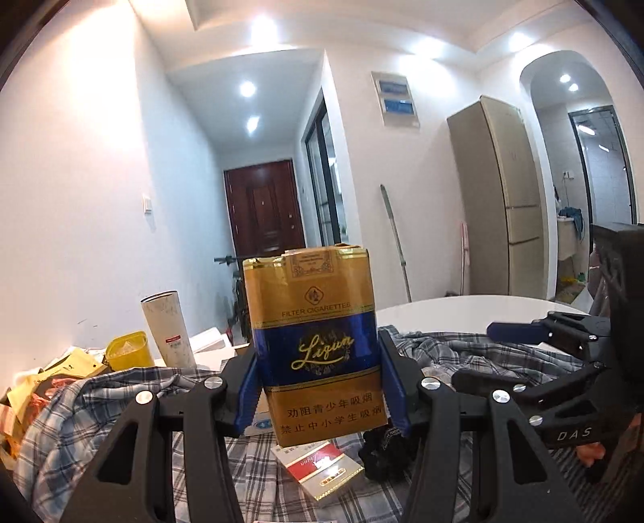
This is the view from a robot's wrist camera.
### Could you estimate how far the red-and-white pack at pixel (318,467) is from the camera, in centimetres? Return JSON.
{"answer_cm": 18.2}

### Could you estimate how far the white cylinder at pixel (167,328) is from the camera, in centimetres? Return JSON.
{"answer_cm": 39.3}

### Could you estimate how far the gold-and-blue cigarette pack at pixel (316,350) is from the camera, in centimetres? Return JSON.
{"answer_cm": 9.3}

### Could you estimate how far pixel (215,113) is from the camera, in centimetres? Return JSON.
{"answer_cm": 219.0}

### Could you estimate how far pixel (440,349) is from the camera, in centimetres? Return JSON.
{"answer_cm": 34.7}

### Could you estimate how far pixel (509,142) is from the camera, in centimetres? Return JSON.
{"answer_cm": 119.7}

